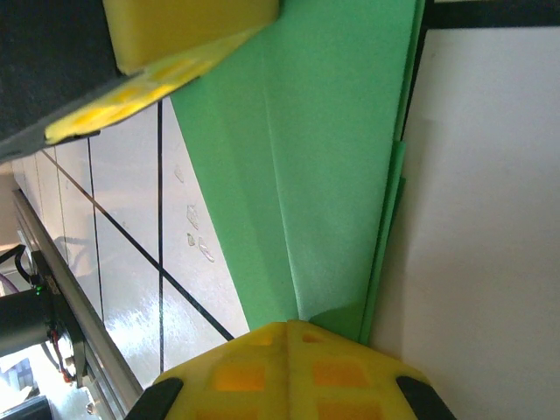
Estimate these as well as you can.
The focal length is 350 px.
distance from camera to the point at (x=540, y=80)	4.8 centimeters
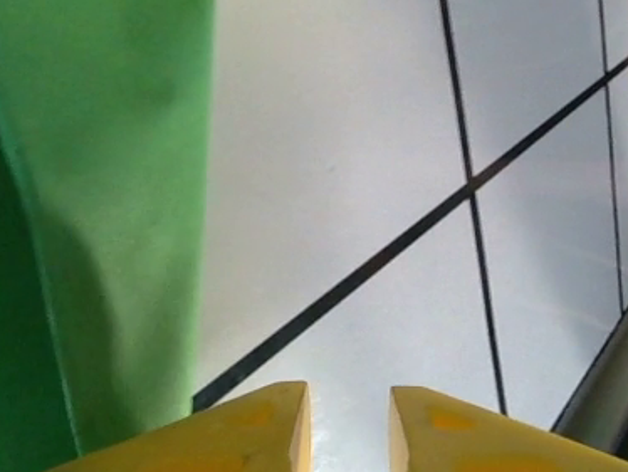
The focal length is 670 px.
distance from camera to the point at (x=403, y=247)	14.8 centimeters
